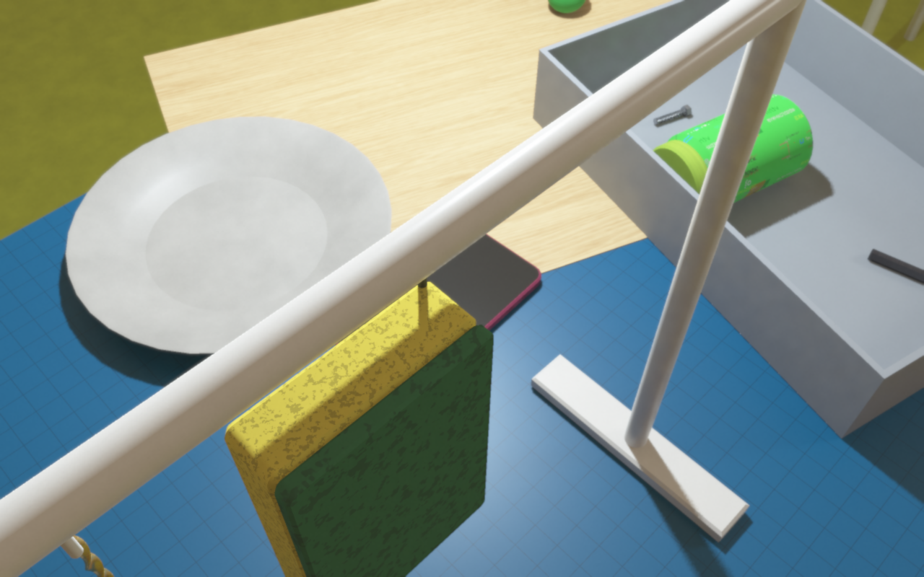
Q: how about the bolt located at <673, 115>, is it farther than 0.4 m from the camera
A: yes
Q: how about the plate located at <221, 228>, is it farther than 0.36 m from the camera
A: yes
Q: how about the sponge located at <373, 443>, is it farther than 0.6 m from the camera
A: no
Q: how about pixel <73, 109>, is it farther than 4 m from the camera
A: no
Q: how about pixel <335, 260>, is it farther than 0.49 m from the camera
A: yes
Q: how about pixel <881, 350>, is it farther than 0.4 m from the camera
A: yes
